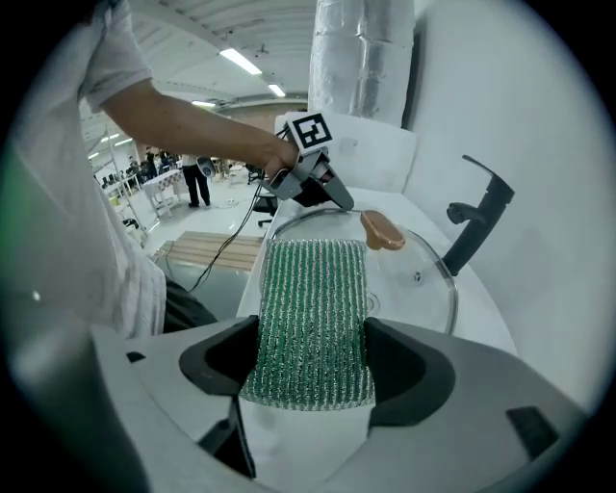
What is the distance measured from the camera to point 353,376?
6.8cm

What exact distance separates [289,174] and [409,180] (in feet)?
1.621

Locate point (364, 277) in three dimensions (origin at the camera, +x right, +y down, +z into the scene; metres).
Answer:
(0.037, 0.021, 0.094)

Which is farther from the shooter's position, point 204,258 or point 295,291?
point 204,258

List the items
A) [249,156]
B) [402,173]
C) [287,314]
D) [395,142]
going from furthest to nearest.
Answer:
[402,173] > [395,142] > [249,156] > [287,314]

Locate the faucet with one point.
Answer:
[476,220]

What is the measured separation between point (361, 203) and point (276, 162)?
10.73 inches

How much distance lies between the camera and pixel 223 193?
9.372 ft

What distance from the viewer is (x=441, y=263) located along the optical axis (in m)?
0.208

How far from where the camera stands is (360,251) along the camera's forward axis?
0.098 m

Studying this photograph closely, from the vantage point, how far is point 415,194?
1.437ft

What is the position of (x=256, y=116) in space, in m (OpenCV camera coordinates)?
(-1.708, -4.126, 3.557)

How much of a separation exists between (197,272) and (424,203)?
5.250 feet

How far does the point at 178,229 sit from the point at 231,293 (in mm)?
1776

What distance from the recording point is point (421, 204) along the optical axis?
0.412 metres

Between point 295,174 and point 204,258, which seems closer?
point 295,174

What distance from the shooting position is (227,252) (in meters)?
1.427

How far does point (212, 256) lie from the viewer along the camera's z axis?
53.54 inches
